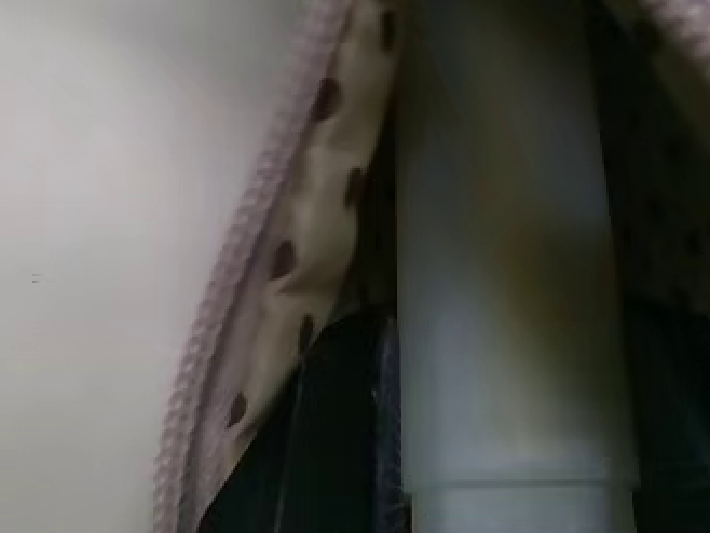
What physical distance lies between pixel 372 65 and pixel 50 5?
5.5cm

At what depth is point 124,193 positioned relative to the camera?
0.115 m

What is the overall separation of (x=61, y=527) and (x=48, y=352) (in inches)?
0.81

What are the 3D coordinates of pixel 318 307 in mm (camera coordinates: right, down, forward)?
(-4, 4, 86)

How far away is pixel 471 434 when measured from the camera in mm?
81

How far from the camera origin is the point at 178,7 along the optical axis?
126mm

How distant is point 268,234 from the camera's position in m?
0.080

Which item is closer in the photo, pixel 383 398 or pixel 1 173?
pixel 383 398

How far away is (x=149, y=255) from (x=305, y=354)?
0.133 ft

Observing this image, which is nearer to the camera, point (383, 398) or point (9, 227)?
point (383, 398)

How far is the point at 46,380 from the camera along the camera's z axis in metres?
0.103

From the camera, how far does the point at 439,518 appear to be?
80 millimetres

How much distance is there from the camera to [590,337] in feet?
0.275

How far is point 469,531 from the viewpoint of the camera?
0.080m

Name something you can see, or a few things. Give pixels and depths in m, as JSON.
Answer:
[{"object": "pale highlighter", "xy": [514, 307], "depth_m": 0.085}]

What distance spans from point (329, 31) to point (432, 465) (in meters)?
0.041

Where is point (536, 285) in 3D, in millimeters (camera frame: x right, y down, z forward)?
(18, 2, 85)
